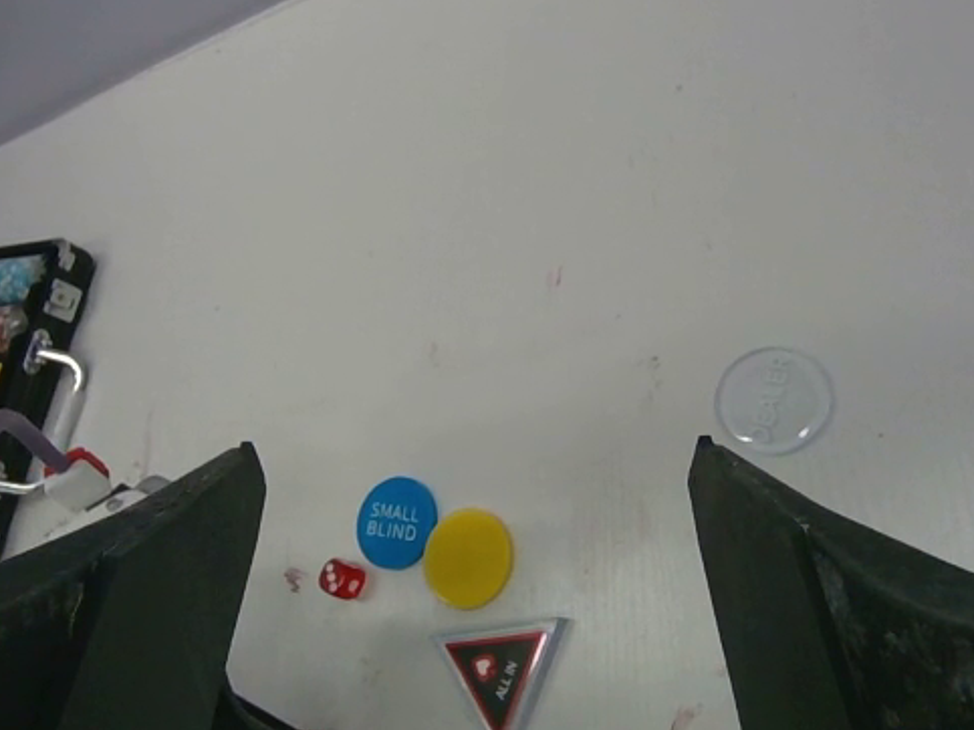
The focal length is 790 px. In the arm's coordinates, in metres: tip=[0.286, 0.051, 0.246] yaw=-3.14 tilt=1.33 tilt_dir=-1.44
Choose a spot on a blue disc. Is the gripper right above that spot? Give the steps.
Blue disc: pixel (396, 525)
Going straight down, the gripper lands at: (748, 605)
Error right in the picture ≈ -0.180 m
Error up in the picture ≈ 0.053 m
Picture right, in the arm's axes = (cos(yaw), sin(yaw)) = (cos(-3.14), sin(-3.14)) = (-1.000, -0.002)
Picture up, in the arm's axes = (-sin(yaw), cos(yaw)) = (0.002, -1.000)
Move = error right × picture right + error up × picture up = -0.180 × (-1.000, -0.002) + 0.053 × (0.002, -1.000) = (0.180, -0.053) m
Target = tip + move = (0.286, 0.051) + (0.180, -0.053) = (0.466, -0.002) m
Length of the move = √(0.180² + (-0.053)²) = 0.188 m
Lined up (within 0.02 m)? 0.188 ≥ 0.02, so no
